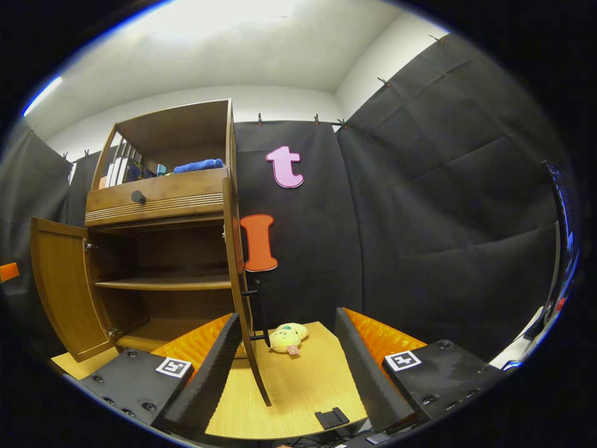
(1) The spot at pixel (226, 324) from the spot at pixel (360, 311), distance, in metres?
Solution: It's about 1.146 m.
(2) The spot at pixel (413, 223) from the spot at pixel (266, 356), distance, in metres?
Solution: It's about 0.931 m.
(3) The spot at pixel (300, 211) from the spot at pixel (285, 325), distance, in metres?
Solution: It's about 0.699 m.
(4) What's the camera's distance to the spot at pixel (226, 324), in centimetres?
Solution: 12.1 cm from the camera.
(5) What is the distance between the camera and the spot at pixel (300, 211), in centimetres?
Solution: I'd estimate 114.5 cm.
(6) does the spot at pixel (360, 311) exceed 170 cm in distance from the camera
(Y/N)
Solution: N
